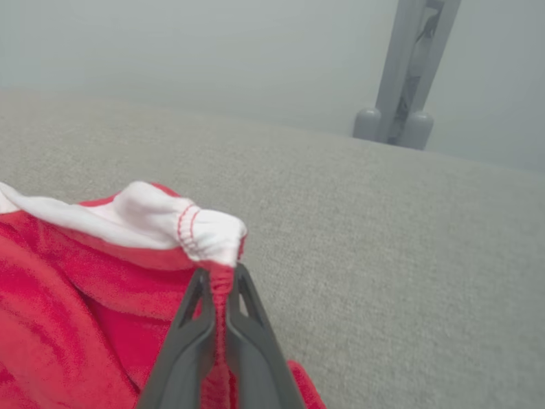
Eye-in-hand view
Okay, pixel x=38, y=62 versus pixel x=234, y=58: which one's closer to the camera? Answer: pixel x=234, y=58
distance from camera to pixel x=486, y=121? Answer: roughly 56.2 centimetres
Roughly how much farther back than pixel x=439, y=324 is pixel x=542, y=260? Answer: roughly 3.9 centimetres
